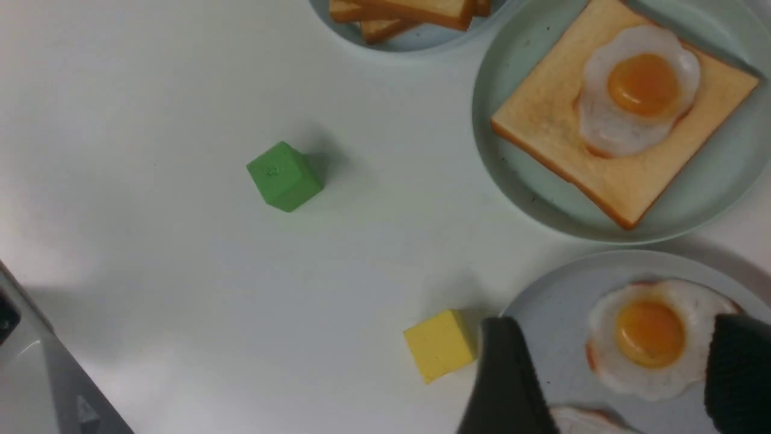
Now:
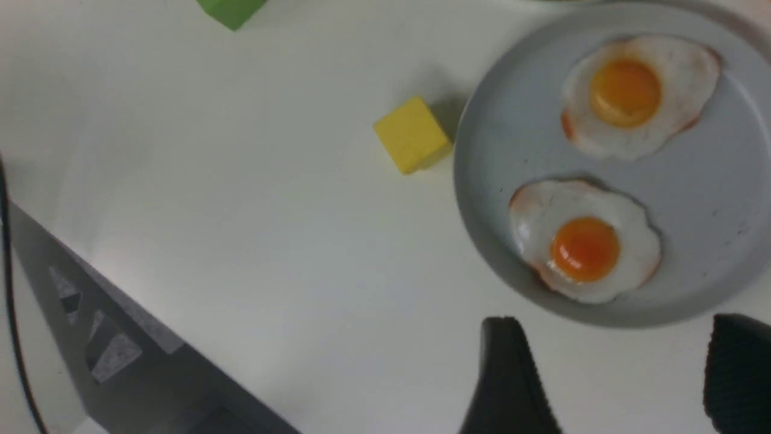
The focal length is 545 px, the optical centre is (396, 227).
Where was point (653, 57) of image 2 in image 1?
[678, 304]
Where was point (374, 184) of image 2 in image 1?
[399, 377]
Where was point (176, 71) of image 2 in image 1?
[230, 240]
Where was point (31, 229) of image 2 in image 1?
[70, 365]
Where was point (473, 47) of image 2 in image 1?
[505, 262]
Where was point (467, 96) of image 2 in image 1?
[498, 310]
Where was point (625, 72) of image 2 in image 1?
[650, 315]
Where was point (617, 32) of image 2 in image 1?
[644, 273]
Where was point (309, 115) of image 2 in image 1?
[345, 300]
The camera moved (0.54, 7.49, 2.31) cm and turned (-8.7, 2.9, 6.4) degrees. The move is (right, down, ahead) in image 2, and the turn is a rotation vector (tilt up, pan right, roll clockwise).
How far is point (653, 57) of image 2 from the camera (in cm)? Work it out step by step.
Match in image 1: (678, 304)
Lens distortion: small
With the camera's turn undone = (678, 304) rotated by (8.7, -2.9, -6.4) degrees = (645, 191)
Disparity in y = 191 - 57 = 134 px
Pixels from centre = 191 - 227 = -36 px
Depth = (focal length * move down - pixels from centre * move ahead) / disparity = (545 * 7.49 - (-36) * 2.31) / 134 = (4082.05 - (-83.16)) / 134 = 4165.21 / 134 = 31.1 cm
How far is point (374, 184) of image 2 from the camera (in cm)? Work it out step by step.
Match in image 1: (399, 377)
Lens distortion: small
With the camera's turn undone = (399, 377) rotated by (8.7, -2.9, -6.4) degrees = (383, 291)
Disparity in y = 291 - 184 = 107 px
Pixels from centre = 291 - 227 = 64 px
Depth = (focal length * move down - pixels from centre * move ahead) / disparity = (545 * 7.49 - 64 * 2.31) / 107 = (4082.05 - 147.84) / 107 = 3934.21 / 107 = 36.8 cm
